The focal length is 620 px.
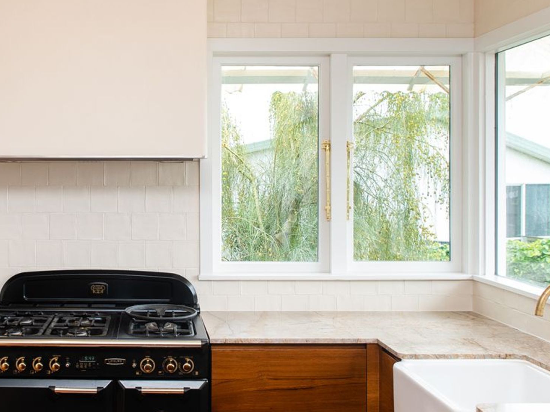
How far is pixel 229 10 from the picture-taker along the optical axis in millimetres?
2975

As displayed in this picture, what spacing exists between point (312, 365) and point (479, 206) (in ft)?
3.95

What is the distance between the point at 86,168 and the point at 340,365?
1440mm

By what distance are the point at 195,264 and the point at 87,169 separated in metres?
0.69

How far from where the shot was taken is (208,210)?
2.98m

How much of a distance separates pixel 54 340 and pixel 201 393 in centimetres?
59

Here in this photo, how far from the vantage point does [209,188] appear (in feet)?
9.81

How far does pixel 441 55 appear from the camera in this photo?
3.17 meters

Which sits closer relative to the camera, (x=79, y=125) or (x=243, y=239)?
(x=79, y=125)

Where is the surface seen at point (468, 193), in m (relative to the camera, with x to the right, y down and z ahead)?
(0.92, -0.06, 3.18)

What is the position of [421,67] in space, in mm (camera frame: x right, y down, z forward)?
(709, -686, 3206)

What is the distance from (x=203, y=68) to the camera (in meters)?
2.58

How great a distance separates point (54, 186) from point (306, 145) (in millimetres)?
1242

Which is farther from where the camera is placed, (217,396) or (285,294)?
(285,294)

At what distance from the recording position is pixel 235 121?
3079mm

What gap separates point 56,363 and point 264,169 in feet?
4.49

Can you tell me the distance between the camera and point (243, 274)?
303cm

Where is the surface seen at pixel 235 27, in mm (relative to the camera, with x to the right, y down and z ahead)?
(-193, -857, 2982)

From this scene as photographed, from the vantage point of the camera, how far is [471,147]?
3139mm

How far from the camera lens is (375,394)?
2530mm

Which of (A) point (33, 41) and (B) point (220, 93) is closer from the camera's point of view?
(A) point (33, 41)
